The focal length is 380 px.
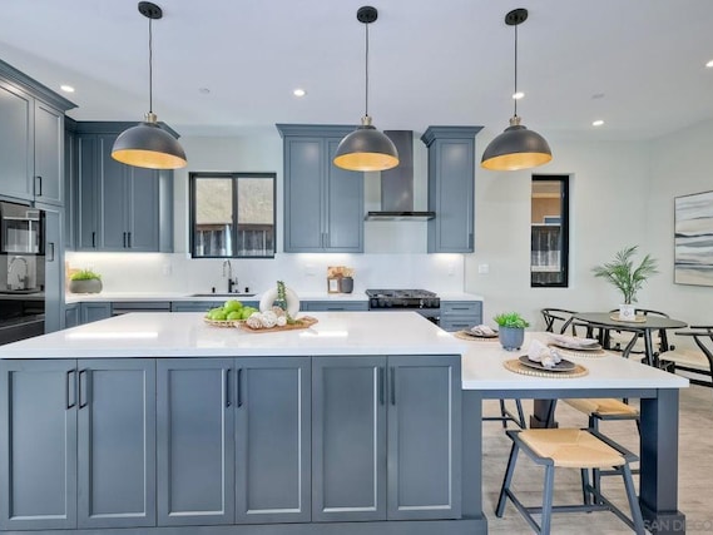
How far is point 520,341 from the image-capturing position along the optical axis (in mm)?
2107

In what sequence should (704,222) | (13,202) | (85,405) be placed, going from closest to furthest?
(85,405)
(13,202)
(704,222)

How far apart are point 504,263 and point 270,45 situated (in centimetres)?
349

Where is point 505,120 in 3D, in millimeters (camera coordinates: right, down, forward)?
(1575, -1554, 4048)

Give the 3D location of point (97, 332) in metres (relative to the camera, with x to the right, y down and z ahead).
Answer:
(-1.29, 0.32, 1.85)

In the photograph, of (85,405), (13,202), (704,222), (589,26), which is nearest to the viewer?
(85,405)

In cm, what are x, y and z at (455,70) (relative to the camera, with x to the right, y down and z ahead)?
(77, -154, 298)

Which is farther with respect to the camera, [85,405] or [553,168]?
[553,168]

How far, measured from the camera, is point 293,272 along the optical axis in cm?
452

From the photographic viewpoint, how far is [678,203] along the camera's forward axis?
4.32 m

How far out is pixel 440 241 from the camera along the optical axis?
4292 millimetres

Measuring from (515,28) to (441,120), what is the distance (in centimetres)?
161

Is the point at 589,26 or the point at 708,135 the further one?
the point at 708,135

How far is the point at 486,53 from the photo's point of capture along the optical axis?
107 inches

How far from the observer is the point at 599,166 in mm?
4713

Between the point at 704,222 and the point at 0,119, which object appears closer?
the point at 0,119

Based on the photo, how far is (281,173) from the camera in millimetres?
4543

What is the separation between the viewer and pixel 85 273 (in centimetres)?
410

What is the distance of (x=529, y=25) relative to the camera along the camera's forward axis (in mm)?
2422

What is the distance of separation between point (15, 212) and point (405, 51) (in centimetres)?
314

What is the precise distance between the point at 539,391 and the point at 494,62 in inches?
94.3

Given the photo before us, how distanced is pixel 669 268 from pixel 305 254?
4238mm

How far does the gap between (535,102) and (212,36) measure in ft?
9.36
